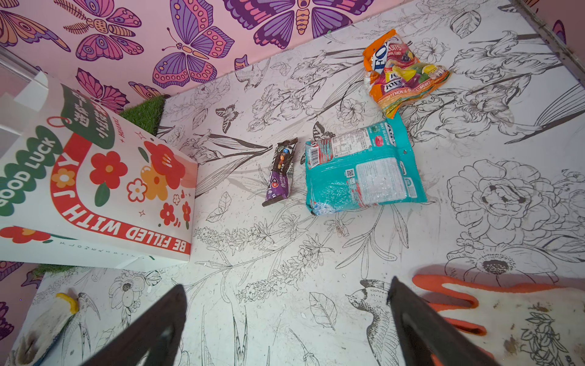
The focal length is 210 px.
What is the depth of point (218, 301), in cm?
34.0
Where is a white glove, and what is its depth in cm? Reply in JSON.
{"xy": [47, 326], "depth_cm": 44.1}
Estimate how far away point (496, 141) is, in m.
0.289
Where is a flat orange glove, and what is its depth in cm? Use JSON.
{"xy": [507, 316], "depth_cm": 20.4}
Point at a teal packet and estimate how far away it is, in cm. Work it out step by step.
Location: (361, 170)
Opposite edges: (307, 188), (414, 156)
Apparent size = sqrt((414 - 307)**2 + (188 - 156)**2) = 112 px
Physical size ~ 16.5 cm
Depth = focal length * physical size / apparent size = 210 * 16.5 / 112 = 30.9 cm
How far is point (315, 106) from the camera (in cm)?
43.2
